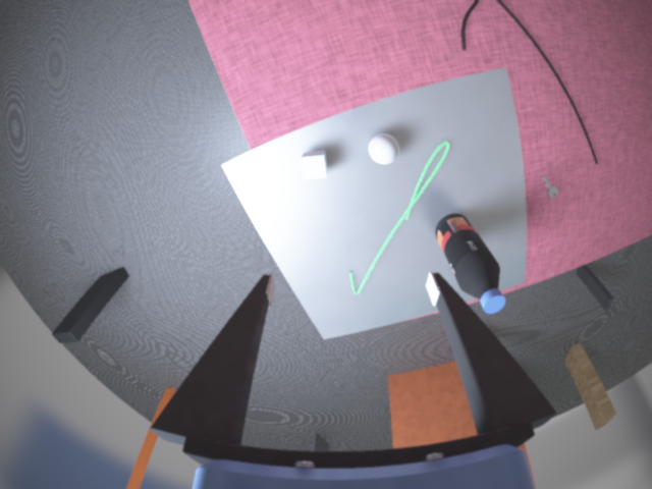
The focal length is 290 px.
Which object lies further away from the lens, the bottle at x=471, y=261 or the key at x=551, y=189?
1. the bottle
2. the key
2.
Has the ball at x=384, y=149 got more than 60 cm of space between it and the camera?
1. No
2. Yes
1.
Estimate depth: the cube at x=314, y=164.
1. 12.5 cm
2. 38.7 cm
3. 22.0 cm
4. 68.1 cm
2.
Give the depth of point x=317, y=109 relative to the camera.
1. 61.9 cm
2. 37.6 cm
2.
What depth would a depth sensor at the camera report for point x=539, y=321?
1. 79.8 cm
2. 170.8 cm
2.
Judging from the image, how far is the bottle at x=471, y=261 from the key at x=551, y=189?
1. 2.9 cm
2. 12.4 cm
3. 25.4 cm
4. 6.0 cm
3.
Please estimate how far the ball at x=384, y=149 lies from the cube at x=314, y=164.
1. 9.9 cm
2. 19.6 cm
1.
